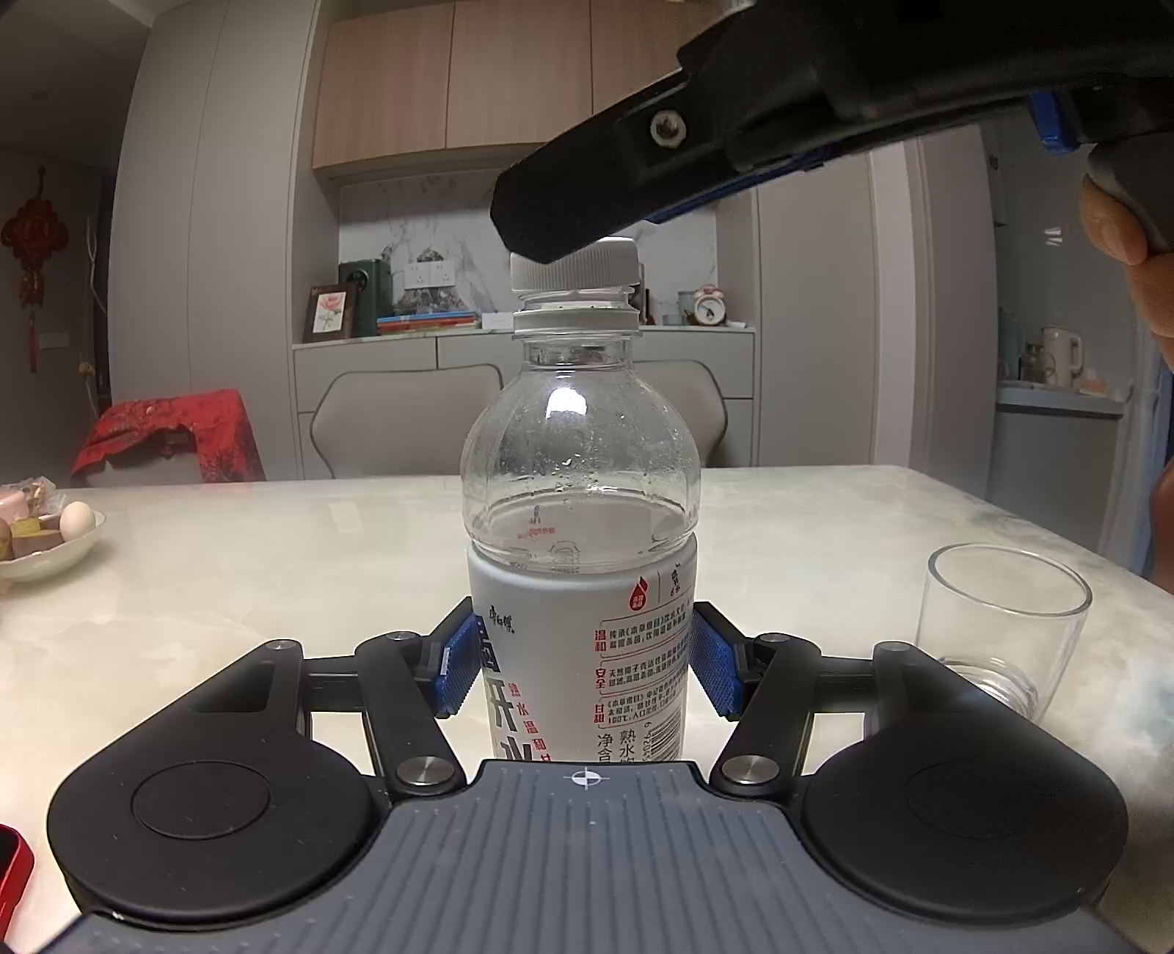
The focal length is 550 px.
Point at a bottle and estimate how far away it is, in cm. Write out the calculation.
Position in the image: (580, 468)
Endpoints: (464, 500), (698, 500)
Apparent span = 698 - 464 = 234 px
Actual span ≈ 5.0 cm
Distance from the camera = focal length * actual span / apparent span = 550 * 5.0 / 234 = 11.8 cm
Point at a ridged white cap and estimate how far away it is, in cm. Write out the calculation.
Position in the image: (609, 263)
Endpoints: (510, 271), (638, 260)
Apparent span = sqrt((638 - 510)^2 + (271 - 260)^2) = 128 px
Actual span ≈ 2.7 cm
Distance from the camera = focal length * actual span / apparent span = 550 * 2.7 / 128 = 11.6 cm
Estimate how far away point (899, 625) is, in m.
0.292
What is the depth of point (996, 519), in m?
0.463
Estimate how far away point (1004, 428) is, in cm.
135.3
